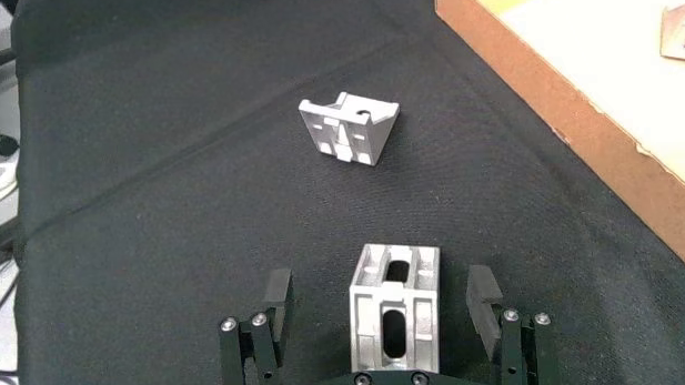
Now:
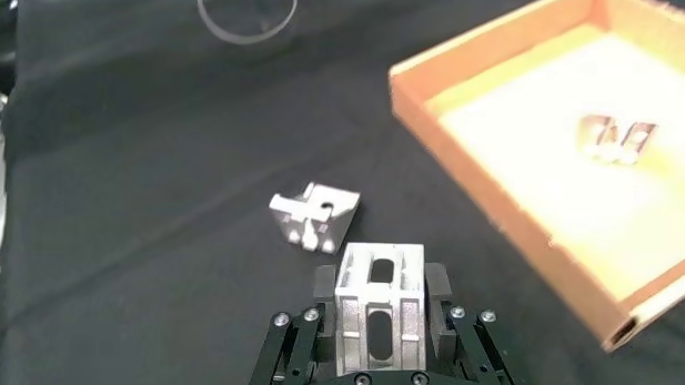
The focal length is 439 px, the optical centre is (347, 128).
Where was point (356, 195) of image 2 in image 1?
[395, 105]
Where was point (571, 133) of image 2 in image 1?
[651, 33]
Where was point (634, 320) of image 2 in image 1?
out of view
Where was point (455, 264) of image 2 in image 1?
[511, 178]
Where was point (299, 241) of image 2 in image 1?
[332, 151]
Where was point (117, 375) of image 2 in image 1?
[139, 290]
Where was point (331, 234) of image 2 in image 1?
[368, 144]
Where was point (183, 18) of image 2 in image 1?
out of view
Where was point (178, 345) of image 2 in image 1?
[202, 261]
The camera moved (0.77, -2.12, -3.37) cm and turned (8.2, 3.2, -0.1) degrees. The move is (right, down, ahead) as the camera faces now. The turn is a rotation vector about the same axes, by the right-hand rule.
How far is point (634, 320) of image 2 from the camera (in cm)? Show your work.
In image 1: out of view, so can't triangulate
Estimated depth ≈ 18.3 cm
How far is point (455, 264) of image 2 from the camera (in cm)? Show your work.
In image 1: (511, 178)
Lens distortion: small
Corrected for the turn = (511, 178) rotated by (-8.2, -3.2, 0.1) degrees = (487, 242)
Parallax in x = 487 - 455 = 32 px
Pixels from centre = 487 - 347 = 140 px
Depth = (focal length * move right - pixels from centre * move ahead) / parallax = (439 * 0.77 - 140 * (-3.37)) / 32 = (338.03 - (-471.8)) / 32 = 809.83 / 32 = 25.3 cm
